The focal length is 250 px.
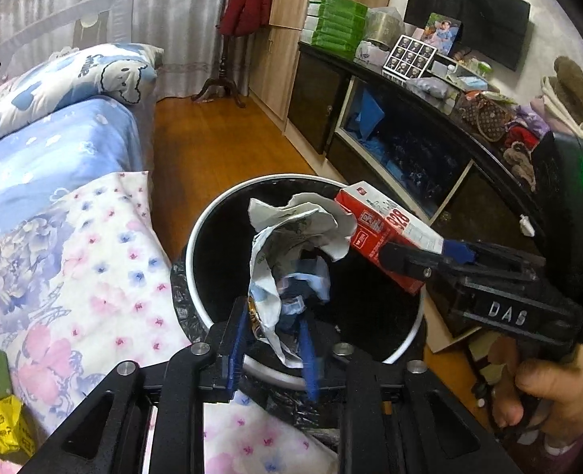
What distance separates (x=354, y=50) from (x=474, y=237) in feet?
3.922

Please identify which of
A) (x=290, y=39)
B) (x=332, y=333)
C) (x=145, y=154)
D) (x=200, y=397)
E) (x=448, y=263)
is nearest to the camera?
(x=200, y=397)

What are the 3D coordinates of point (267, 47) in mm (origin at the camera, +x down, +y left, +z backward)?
(-1373, 141, -1410)

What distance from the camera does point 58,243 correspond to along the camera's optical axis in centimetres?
16.9

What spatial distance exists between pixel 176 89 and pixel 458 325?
247.0 centimetres

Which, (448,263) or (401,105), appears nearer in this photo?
(448,263)

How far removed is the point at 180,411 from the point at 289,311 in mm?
58

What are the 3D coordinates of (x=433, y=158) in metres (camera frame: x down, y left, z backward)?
(-0.252, -0.468, -0.685)

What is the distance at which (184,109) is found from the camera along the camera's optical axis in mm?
1645

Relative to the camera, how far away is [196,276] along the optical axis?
165mm

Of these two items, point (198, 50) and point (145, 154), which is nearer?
point (145, 154)

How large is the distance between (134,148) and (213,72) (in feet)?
5.546

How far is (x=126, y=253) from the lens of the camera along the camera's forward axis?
0.614 feet

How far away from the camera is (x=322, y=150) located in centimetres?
118.3

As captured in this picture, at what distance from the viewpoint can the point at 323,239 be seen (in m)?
0.113

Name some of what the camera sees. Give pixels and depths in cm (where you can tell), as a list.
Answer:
- yellow packet (1, 427)
- bed (41, 169)
- crumpled wrapper (294, 237): 10.6 cm
- flowery blanket (93, 282): 16.1 cm
- round black trash bin (202, 274): 17.5 cm

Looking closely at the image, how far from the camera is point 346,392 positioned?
0.058 metres

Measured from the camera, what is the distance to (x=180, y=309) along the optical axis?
6.69 inches
